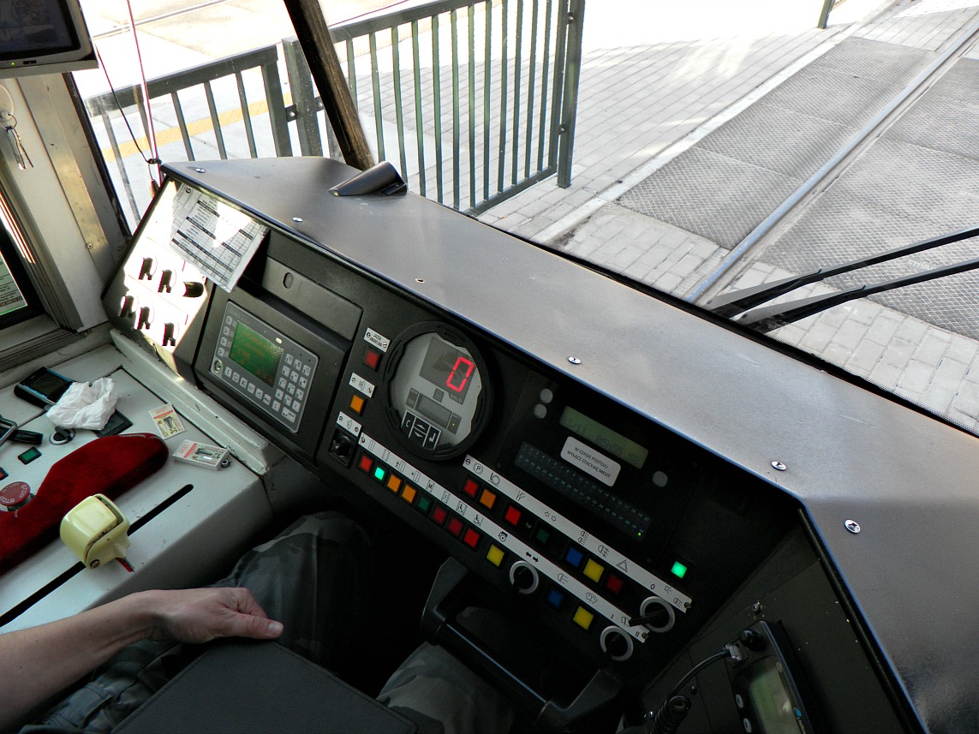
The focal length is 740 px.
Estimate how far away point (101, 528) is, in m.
0.84
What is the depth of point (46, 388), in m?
1.07
